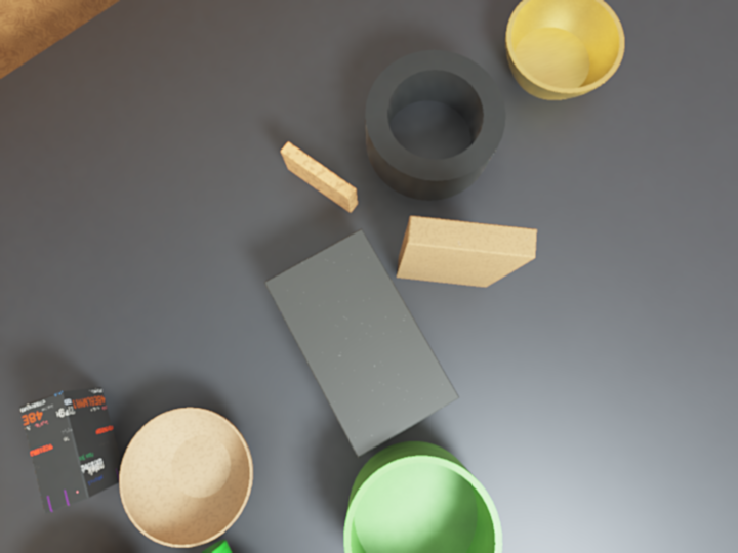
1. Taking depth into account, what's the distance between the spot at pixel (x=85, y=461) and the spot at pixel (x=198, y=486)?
roughly 0.084 m
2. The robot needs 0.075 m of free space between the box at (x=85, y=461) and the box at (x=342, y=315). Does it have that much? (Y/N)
Y
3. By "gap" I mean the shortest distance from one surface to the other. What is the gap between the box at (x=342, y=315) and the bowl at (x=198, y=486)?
roughly 0.068 m
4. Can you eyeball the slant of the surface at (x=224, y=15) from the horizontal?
roughly 0°
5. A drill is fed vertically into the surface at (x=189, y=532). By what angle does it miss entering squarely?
roughly 60°
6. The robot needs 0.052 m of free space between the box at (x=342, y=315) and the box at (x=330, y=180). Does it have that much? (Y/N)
N
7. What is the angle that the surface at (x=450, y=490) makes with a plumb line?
roughly 90°
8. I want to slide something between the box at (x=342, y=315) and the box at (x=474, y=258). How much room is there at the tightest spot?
roughly 0.010 m
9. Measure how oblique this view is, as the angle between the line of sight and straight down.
roughly 9°
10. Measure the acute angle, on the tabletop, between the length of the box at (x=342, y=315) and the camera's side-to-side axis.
roughly 61°
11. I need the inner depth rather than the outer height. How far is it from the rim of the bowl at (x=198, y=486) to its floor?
roughly 0.032 m
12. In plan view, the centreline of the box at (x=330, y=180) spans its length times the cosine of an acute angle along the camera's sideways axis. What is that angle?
roughly 36°
